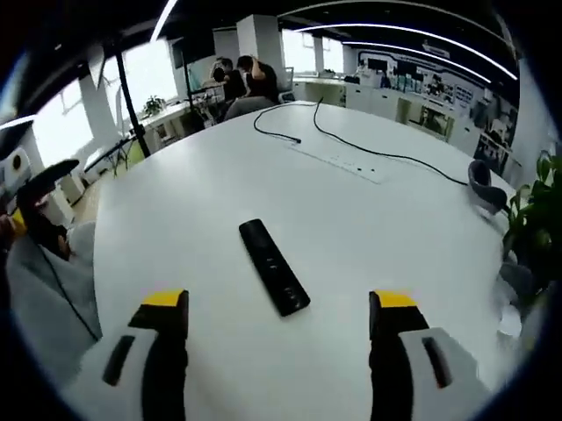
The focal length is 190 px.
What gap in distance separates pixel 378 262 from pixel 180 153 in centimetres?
66.5

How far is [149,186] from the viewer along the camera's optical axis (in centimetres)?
43.1

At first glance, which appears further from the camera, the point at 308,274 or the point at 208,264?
the point at 208,264

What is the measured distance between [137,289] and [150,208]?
0.692 ft

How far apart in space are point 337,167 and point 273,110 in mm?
634

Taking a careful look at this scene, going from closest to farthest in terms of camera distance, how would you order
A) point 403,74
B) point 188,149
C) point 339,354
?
point 339,354 → point 188,149 → point 403,74

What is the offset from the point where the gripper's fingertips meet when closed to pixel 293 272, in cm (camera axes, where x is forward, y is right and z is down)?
(9.8, 0.7, 2.4)

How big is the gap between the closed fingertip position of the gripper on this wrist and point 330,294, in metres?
0.098

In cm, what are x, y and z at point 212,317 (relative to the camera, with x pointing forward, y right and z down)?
(18.5, -8.1, 13.1)

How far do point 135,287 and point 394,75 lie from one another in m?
5.687

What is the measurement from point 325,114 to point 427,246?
0.730 meters

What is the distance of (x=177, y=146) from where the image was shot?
630 mm

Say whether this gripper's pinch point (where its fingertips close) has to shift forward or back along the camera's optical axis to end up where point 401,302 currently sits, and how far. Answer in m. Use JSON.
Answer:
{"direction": "back", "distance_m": 0.047}

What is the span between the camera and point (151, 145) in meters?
1.962

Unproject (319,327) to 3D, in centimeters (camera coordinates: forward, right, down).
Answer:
(17.0, 4.4, 13.0)

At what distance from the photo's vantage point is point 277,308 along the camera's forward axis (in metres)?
0.187

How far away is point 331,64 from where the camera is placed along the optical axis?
4283 mm

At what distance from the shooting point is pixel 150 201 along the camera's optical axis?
376 millimetres

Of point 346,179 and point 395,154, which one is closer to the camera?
point 346,179

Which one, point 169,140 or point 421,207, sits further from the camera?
point 169,140

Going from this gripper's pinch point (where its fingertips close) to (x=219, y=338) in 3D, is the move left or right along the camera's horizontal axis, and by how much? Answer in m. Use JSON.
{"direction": "left", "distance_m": 0.080}

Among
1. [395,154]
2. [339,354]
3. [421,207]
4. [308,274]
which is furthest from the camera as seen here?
[395,154]

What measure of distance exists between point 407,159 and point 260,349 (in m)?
0.550

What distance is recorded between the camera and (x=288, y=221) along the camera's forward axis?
0.958ft

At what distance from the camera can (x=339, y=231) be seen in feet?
0.875

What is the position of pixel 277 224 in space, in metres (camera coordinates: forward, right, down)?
(0.289, -0.002, 0.022)

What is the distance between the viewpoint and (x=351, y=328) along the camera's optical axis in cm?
16.3
